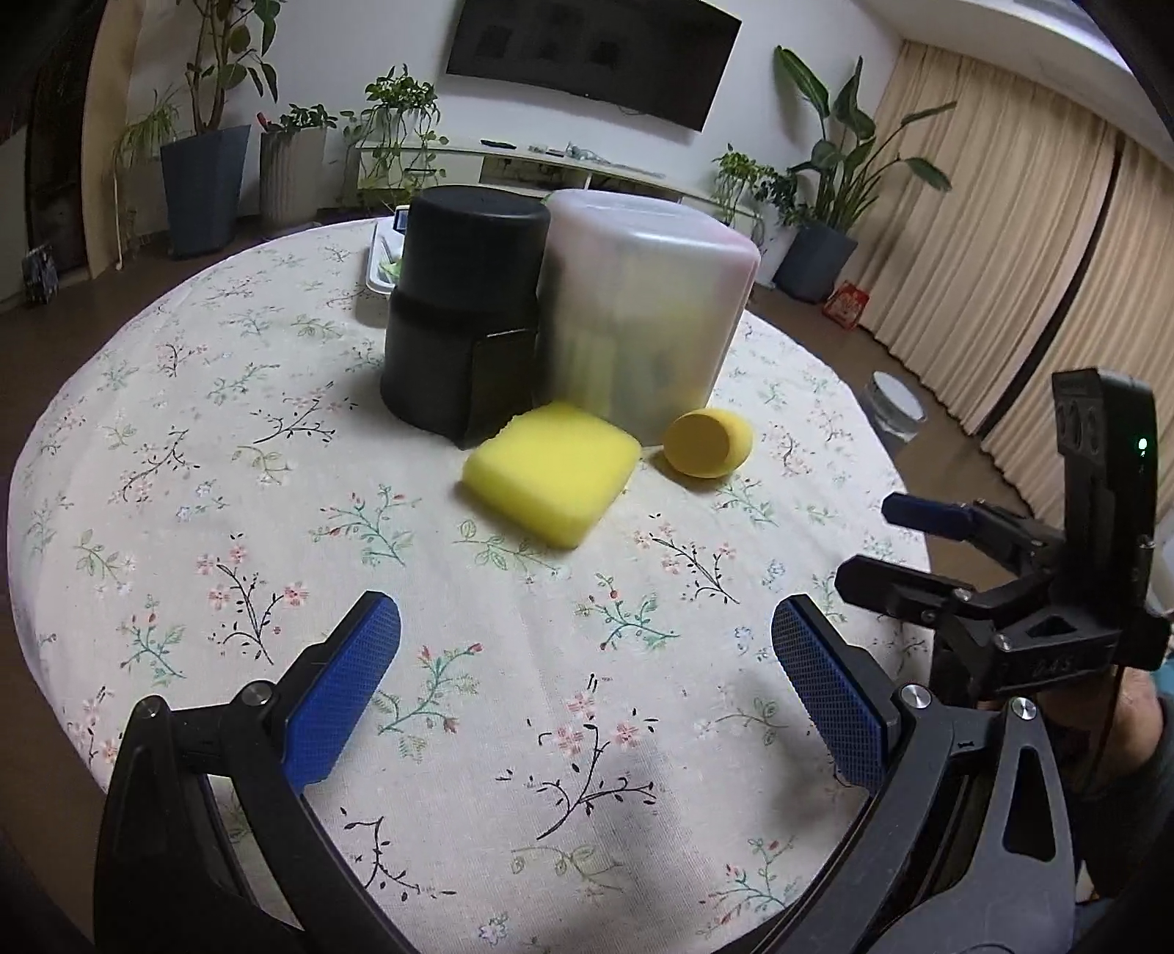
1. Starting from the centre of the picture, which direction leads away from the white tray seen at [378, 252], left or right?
right
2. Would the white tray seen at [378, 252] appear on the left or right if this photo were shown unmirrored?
left
